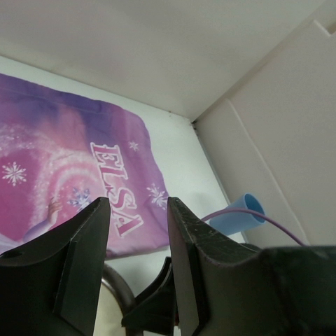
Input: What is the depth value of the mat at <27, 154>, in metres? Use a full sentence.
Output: Seen from the camera, the mat at <27, 154> lies at a depth of 0.477 metres.
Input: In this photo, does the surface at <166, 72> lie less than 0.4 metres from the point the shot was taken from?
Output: No
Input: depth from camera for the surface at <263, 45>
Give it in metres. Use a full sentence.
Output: From where the picture was taken, the surface at <263, 45> is about 0.840 metres away.
